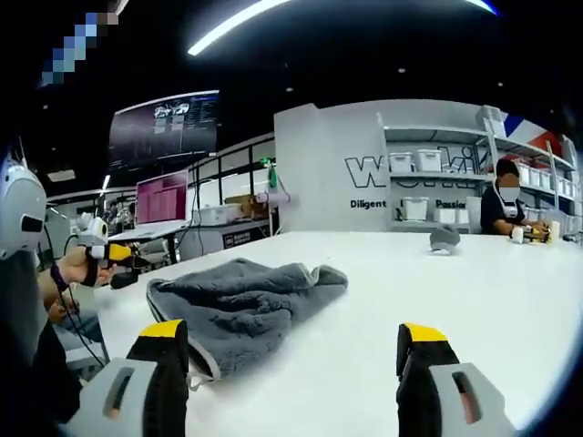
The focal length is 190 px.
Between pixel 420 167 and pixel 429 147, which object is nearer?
pixel 420 167

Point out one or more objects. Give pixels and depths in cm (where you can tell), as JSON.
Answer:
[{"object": "pink-lit screen", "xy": [163, 194], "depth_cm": 71.4}, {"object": "grey towel", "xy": [241, 296], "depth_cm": 24.7}, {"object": "person", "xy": [504, 208]}, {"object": "wide white counter", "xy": [474, 282]}]

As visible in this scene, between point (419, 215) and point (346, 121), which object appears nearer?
point (419, 215)

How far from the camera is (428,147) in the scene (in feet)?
6.42

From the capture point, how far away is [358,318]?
0.863ft

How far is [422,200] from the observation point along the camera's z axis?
6.017ft

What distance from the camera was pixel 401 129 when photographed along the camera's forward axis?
1.70m

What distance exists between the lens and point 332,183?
8.955 ft

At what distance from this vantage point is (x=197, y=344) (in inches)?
6.18

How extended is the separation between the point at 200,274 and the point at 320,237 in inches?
27.46

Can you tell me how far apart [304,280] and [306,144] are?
2.83 meters

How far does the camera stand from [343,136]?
8.313 feet

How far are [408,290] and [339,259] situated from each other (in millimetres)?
282

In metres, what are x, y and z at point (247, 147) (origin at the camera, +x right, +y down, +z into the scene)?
(-1.017, -1.926, 3.861)

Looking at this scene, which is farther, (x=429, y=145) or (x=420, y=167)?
(x=429, y=145)

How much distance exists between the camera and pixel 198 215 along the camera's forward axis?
7.871 ft

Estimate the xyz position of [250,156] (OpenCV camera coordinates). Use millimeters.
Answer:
(-936, -1687, 3849)

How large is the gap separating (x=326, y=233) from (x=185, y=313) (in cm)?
95.9
